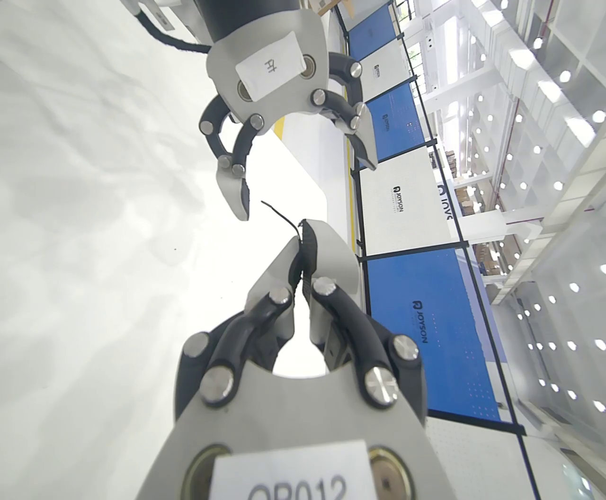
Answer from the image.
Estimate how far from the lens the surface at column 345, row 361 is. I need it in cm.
approximately 7.2 cm
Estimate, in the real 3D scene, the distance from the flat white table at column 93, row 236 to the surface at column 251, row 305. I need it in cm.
approximately 21.7 cm
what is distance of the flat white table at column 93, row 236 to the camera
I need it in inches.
approximately 7.8 in
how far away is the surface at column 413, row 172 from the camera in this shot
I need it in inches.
approximately 87.2 in
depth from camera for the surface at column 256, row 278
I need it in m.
approximately 0.336 m
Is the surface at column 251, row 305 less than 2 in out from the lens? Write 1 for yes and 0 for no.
0
